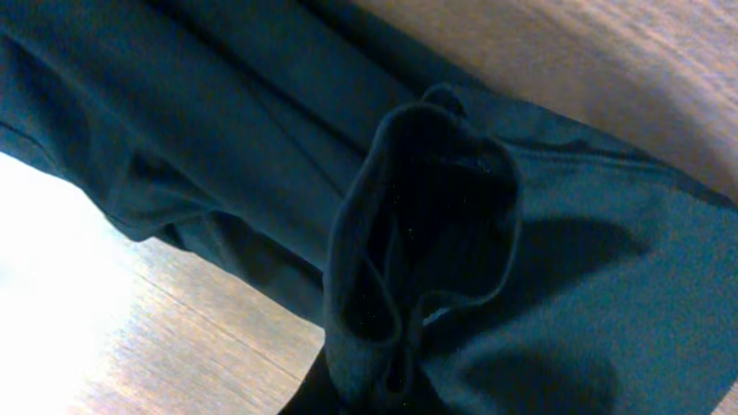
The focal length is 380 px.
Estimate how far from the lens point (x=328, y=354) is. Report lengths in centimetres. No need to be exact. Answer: 7 centimetres
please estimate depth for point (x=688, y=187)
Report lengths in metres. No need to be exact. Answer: 0.16 metres
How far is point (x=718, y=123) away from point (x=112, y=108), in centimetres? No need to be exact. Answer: 27 centimetres
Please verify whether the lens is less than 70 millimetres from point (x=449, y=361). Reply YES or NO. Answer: NO
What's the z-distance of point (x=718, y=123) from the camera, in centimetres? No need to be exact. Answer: 16 centimetres
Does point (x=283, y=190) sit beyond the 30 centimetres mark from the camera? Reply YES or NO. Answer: NO
